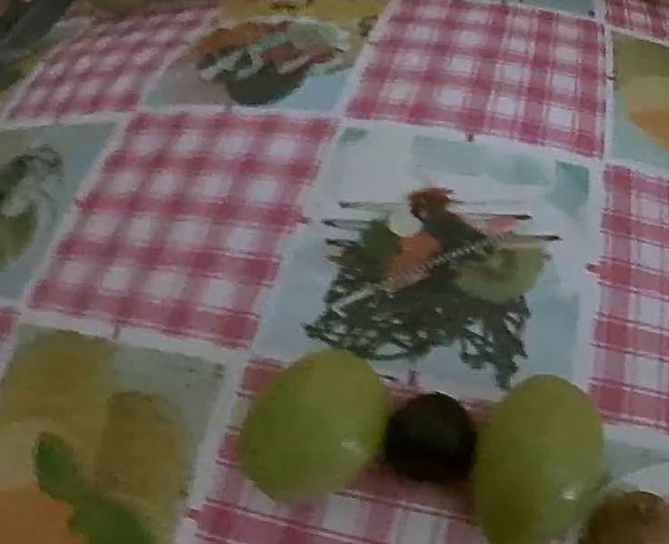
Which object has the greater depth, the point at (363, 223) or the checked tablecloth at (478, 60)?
The checked tablecloth at (478, 60)
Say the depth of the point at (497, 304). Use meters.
Approximately 0.204 meters
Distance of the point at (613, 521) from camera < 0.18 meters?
Yes
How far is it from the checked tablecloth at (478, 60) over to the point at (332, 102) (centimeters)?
Approximately 8.1 centimeters
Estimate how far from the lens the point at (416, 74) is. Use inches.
Approximately 11.0 inches
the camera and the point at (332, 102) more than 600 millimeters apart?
No
